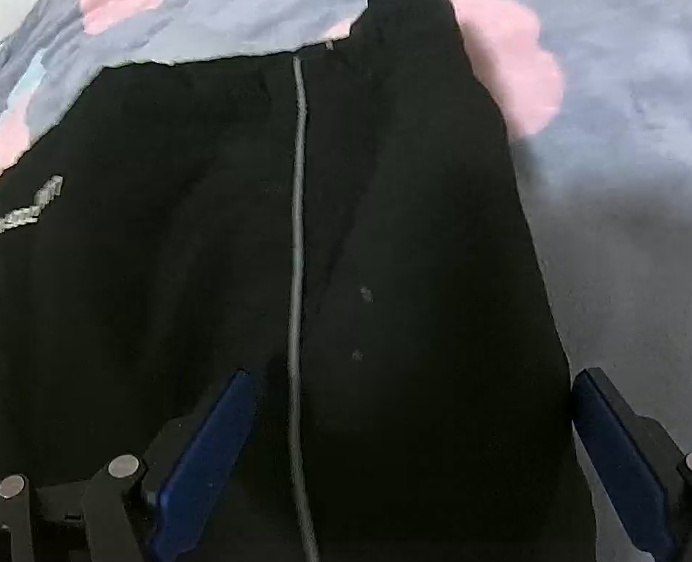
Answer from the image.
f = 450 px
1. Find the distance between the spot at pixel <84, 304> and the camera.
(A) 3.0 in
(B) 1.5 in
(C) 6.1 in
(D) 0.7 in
C
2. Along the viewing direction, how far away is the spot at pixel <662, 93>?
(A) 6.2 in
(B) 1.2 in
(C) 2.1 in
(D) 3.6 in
A
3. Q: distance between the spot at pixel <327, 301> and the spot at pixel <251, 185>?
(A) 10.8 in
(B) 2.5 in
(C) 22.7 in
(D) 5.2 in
B
